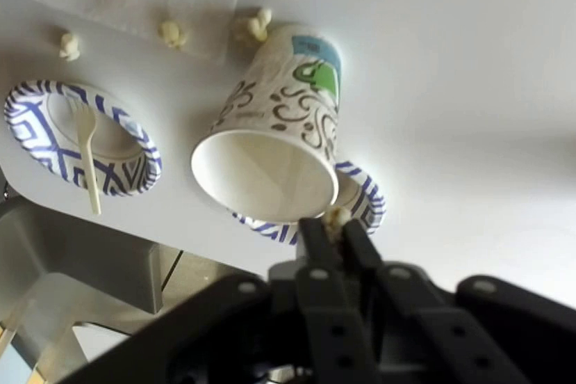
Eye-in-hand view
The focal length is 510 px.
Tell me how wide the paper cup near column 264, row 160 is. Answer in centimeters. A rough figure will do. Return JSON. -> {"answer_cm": 7}
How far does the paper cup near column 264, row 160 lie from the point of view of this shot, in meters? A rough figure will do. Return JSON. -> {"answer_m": 0.33}
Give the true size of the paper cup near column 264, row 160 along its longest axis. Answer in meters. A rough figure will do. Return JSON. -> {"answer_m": 0.12}
